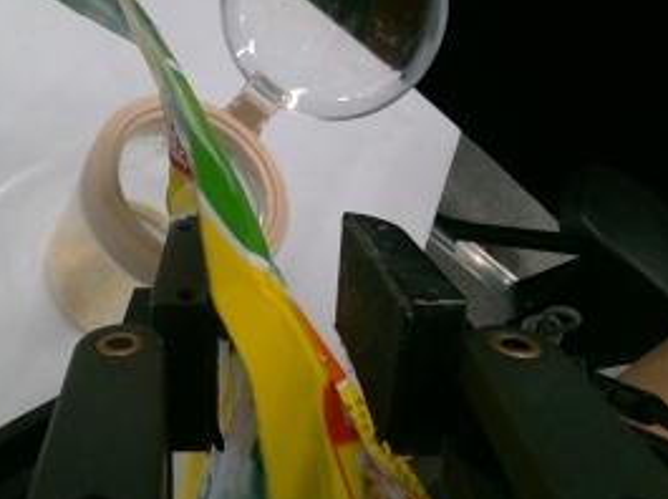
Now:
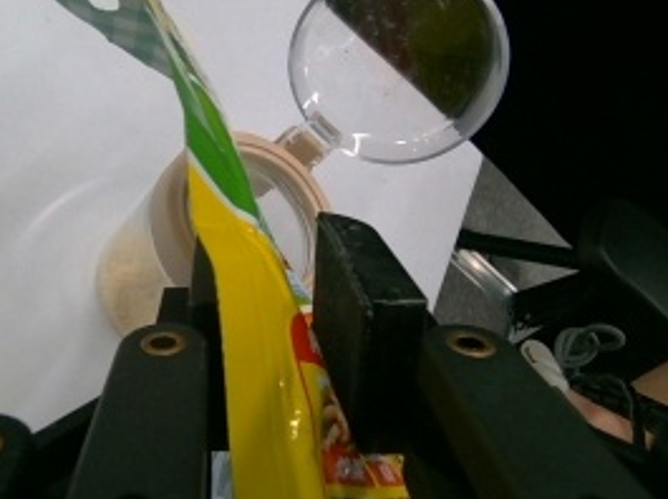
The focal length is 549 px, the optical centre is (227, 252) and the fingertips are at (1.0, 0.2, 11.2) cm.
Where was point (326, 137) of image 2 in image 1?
[270, 98]
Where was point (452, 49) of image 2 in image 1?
out of view
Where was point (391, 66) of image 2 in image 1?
[330, 16]
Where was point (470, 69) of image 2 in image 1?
[412, 12]
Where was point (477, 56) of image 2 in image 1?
out of view
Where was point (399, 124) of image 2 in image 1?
[342, 79]
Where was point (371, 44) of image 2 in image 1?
out of view
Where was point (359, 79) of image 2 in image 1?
[296, 31]
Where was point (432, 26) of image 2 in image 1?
out of view
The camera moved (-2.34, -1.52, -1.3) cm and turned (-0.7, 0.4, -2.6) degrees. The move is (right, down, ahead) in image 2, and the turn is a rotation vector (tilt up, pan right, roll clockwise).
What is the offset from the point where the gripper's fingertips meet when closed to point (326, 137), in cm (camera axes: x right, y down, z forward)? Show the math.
Match in image 1: (270, 98)
Lens distortion: small
Corrected for the turn = (270, 98) rotated by (0.7, -0.4, 2.6) degrees = (273, 93)
Disparity in x = 273 - 326 = -53 px
Pixels from centre = 273 - 227 = 46 px
Depth = (focal length · move right - pixels from centre · move ahead) / disparity = (549 · (-2.34) - 46 · (-1.3)) / (-53) = (-1284.66 - (-59.8)) / (-53) = -1224.86 / (-53) = 23.1 cm
Right of the camera = (x - centre x) · depth / focal length = (326 - 227) · 23.1 / 549 = 4.2 cm
Down from the camera = (y - centre y) · depth / focal length = (137 - 252) · 23.1 / 549 = -4.8 cm
From the fingertips = (right, down, depth) - fingertips = (4.2, -4.8, 23.1) - (1.0, 0.2, 11.2) = (3.2, -5.0, 11.9) cm
If I closed now, would that point be between the fingertips? no
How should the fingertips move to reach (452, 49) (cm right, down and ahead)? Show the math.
Match in image 1: out of view, so can't triangulate
Depth ≈ 19.9 cm
Right of the camera = (x - centre x) · depth / focal length = (452 - 227) · 19.9 / 549 = 8.2 cm
Down from the camera = (y - centre y) · depth / focal length = (49 - 252) · 19.9 / 549 = -7.4 cm
From the fingertips = (right, down, depth) - fingertips = (8.2, -7.4, 19.9) - (1.0, 0.2, 11.2) = (7.2, -7.6, 8.7) cm
If I closed now, would that point be between the fingertips? no
